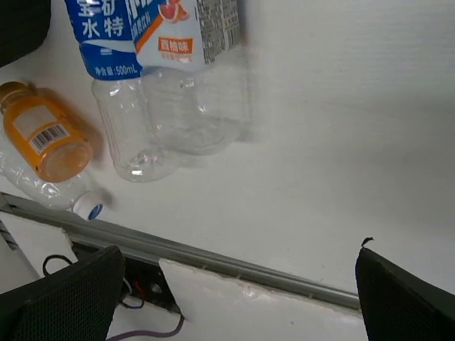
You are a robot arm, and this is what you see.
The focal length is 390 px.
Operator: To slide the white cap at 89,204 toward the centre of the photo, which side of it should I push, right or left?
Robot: left
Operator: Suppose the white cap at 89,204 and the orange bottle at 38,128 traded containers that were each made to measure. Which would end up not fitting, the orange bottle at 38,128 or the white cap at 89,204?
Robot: the orange bottle
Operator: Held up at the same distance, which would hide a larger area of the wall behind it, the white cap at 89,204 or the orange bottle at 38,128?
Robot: the orange bottle
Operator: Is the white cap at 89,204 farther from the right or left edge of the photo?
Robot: right
